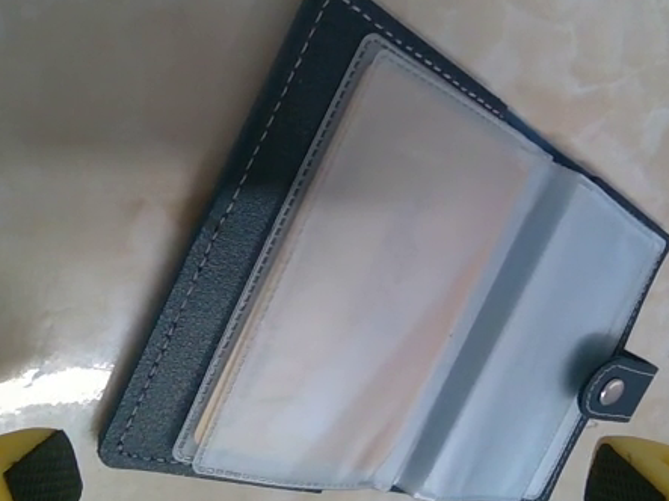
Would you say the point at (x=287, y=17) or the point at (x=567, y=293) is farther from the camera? point at (x=567, y=293)
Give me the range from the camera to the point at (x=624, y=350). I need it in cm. 20.4
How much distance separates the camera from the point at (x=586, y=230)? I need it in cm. 16.3
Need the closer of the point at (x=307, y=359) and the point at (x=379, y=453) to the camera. point at (x=307, y=359)
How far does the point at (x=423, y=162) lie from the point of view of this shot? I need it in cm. 12.9
